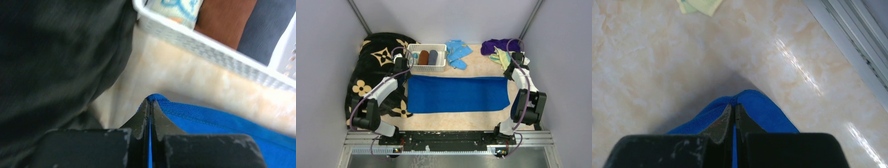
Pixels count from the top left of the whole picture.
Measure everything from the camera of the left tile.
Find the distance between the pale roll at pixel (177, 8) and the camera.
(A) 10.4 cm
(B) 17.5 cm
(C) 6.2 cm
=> B
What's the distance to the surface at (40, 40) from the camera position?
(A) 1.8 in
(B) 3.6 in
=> B
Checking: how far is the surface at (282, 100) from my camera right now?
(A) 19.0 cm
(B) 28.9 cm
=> B
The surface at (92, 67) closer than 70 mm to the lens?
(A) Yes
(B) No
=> B
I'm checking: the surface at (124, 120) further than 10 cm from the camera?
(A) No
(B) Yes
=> B
